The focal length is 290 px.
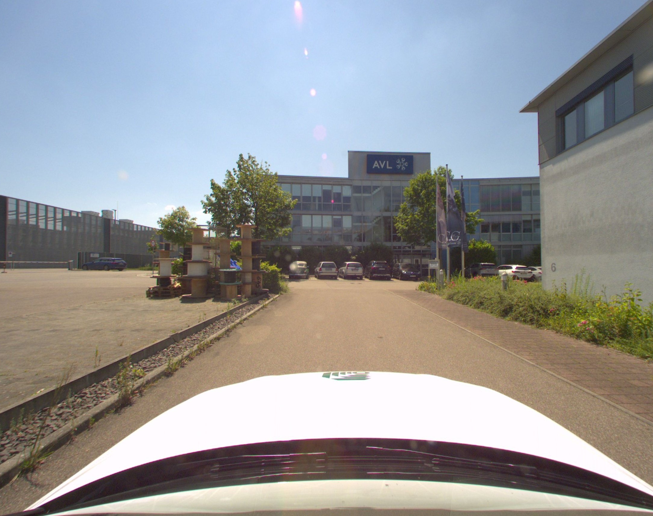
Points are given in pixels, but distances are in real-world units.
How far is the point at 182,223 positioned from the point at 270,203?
42.3 ft

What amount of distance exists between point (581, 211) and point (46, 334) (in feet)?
54.0

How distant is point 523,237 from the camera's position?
33378mm

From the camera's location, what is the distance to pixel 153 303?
9.95 meters

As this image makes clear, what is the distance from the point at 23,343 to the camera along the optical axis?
5.10m

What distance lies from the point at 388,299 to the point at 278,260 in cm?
1982

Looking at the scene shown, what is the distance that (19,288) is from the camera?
13.6 m

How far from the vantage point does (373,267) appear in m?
24.5

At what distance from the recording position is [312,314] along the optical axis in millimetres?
8523

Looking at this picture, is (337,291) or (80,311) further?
(337,291)

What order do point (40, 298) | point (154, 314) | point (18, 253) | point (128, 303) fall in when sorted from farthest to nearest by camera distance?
1. point (18, 253)
2. point (40, 298)
3. point (128, 303)
4. point (154, 314)

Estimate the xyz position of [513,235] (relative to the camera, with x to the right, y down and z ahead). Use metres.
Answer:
(22.38, -2.62, 33.51)

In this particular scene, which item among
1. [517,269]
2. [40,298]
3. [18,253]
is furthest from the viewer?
[18,253]

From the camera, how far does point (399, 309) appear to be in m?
9.20

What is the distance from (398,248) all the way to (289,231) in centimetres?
1560

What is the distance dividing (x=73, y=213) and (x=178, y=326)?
2233 inches

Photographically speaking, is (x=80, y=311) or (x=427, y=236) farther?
(x=427, y=236)

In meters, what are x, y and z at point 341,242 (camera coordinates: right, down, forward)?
(1.84, -1.77, 34.42)

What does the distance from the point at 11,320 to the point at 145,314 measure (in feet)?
8.34

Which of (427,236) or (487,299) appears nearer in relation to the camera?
(487,299)

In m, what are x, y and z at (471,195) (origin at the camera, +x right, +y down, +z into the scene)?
(17.65, -7.45, 34.49)

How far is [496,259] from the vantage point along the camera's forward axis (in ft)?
98.9

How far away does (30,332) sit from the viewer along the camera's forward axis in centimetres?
589
